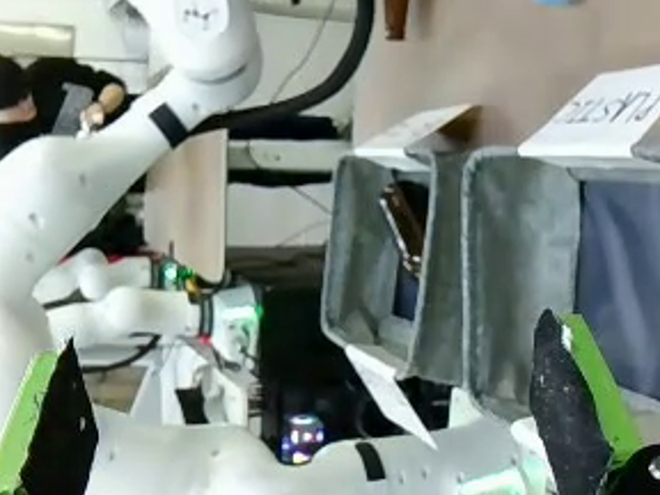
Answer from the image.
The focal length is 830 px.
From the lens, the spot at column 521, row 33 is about 77 centimetres away.
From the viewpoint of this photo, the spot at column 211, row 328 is 206 centimetres away.
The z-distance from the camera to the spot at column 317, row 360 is 207 centimetres.
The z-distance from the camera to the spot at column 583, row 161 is 56 centimetres.
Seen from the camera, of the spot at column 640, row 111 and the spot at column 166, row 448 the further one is the spot at column 166, row 448.
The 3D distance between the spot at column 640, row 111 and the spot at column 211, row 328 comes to 165 centimetres.
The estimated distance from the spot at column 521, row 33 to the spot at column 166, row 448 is 59 centimetres.
